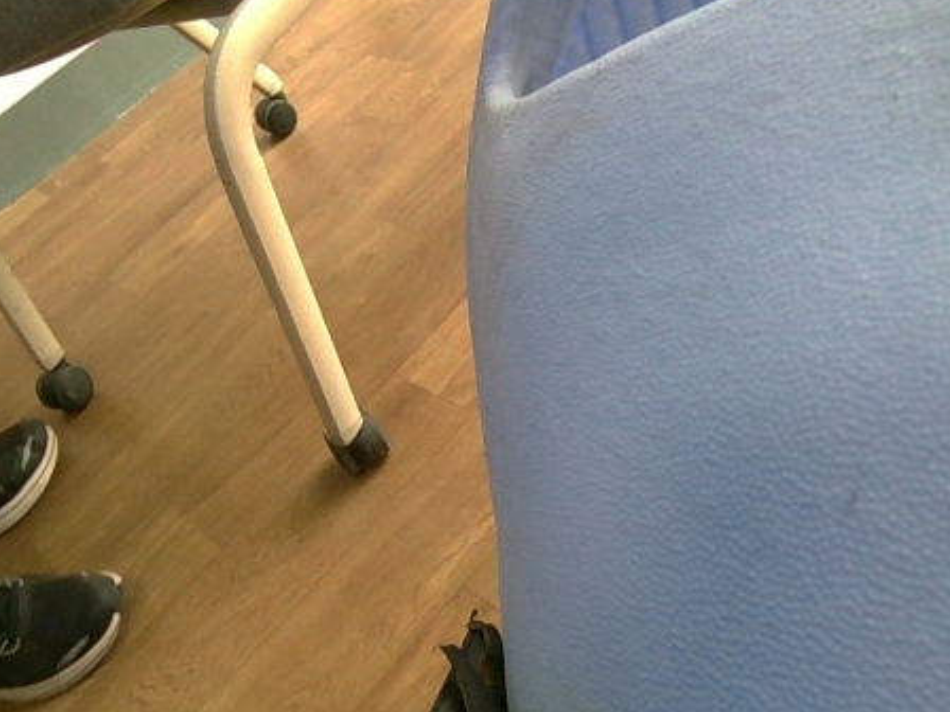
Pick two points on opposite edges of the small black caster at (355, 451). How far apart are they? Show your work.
Real size ~ 4.4 cm
Opposite edges: (342, 463), (381, 431)
Size in the image = sqrt((381 - 342)**2 + (463 - 431)**2) = 50 px
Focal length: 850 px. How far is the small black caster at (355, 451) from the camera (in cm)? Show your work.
Depth = focal length * real size / size in the image = 850 * 4.4 / 50 = 74.8 cm
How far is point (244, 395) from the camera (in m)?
0.90
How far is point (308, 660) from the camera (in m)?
0.68
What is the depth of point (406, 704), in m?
0.63
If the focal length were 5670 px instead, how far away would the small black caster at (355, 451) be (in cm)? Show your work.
Depth = focal length * real size / size in the image = 5670 * 4.4 / 50 = 499.0 cm
